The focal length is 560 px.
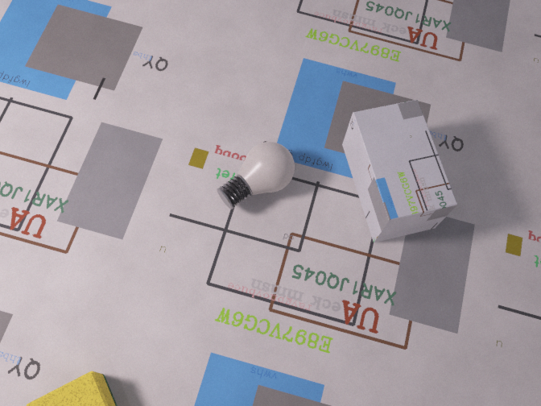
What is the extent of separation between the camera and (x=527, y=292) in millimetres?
559

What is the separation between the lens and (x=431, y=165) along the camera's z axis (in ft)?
1.728

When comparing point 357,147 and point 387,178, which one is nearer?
point 387,178

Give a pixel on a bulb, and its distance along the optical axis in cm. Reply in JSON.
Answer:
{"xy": [259, 173], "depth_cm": 54.9}

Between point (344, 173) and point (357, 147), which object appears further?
point (344, 173)

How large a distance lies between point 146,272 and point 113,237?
0.165 feet

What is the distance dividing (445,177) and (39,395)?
16.57 inches

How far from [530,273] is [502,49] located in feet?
0.901

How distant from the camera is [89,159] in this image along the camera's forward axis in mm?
597

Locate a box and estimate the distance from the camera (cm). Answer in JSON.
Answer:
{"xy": [397, 171], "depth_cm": 52.4}

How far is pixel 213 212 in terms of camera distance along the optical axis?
58.0 cm

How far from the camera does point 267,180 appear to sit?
0.550 metres

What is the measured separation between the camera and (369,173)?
21.00 inches

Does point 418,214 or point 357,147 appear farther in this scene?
point 357,147

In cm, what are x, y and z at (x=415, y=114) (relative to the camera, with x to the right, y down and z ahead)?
(14.2, -8.7, 54.6)

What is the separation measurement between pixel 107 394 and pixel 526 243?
435mm

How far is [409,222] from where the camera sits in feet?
1.745

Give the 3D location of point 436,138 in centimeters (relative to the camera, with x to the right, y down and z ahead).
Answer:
(18.5, -7.2, 61.8)

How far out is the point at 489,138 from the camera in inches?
24.42
